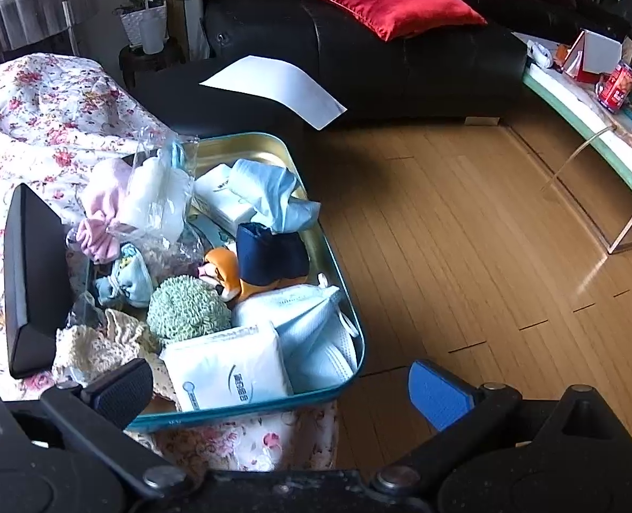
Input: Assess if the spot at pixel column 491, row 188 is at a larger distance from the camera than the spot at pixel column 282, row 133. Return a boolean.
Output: True
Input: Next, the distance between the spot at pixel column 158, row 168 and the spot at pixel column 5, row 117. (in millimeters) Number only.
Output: 400
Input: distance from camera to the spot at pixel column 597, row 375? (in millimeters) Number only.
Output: 714
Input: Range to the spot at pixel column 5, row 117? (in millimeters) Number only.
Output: 463
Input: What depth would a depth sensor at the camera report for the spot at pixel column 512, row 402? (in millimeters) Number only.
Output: 80
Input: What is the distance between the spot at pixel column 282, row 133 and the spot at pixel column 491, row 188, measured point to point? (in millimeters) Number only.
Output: 675
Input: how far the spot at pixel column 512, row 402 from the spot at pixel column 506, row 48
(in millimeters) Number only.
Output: 1328
